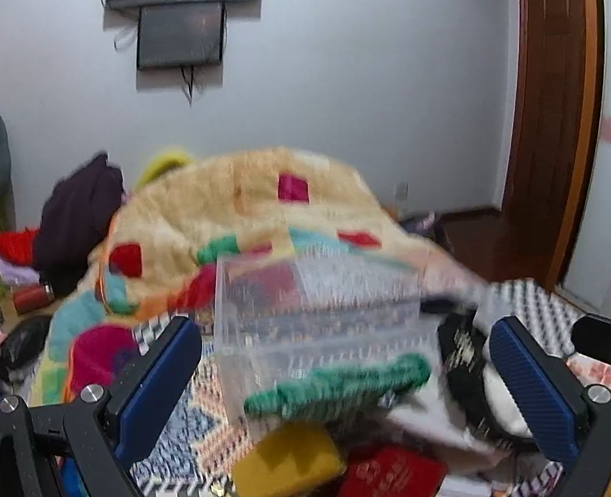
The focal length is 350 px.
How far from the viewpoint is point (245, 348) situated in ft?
0.74

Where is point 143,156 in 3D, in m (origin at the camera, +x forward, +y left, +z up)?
(1.514, 0.795, 0.424)

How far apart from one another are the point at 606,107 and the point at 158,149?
1.97 meters

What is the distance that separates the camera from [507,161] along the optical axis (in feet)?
7.04

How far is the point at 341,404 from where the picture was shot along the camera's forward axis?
166 millimetres

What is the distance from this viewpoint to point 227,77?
58.06 inches

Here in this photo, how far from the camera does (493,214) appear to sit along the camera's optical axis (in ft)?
7.67

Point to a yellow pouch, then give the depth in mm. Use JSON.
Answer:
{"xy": [287, 470], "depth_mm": 163}

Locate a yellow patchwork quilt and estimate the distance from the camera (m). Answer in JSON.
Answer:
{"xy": [255, 205], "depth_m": 0.850}

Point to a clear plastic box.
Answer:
(315, 308)

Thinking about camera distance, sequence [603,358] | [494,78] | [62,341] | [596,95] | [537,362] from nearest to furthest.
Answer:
[537,362] < [603,358] < [62,341] < [596,95] < [494,78]

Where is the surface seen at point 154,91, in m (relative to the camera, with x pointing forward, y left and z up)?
(1.398, 0.728, 0.705)

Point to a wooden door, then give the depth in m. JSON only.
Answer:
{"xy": [550, 109], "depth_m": 1.663}

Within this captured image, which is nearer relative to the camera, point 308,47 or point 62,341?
point 62,341

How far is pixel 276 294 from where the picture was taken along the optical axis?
1.390 feet

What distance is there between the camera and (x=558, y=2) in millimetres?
1316

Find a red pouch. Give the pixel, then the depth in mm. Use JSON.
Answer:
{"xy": [386, 492], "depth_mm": 169}

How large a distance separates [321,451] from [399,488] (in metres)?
0.06

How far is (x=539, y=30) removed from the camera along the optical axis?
1.55 meters

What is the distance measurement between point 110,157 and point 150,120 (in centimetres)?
26.7

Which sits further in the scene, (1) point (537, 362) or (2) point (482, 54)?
(2) point (482, 54)

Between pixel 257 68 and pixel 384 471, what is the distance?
1.68 metres
